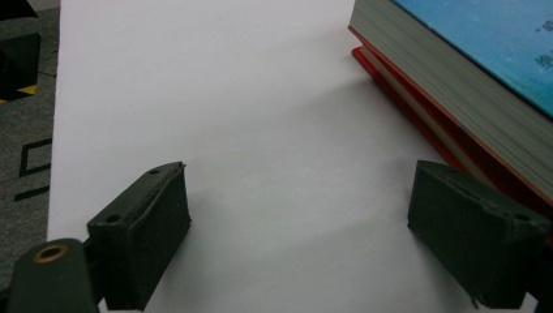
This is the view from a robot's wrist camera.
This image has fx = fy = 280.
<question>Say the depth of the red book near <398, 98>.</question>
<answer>Somewhere near 12 cm.</answer>
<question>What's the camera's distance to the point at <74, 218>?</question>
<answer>Roughly 10 cm from the viewpoint.</answer>
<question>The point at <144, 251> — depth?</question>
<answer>6 cm, roughly.</answer>
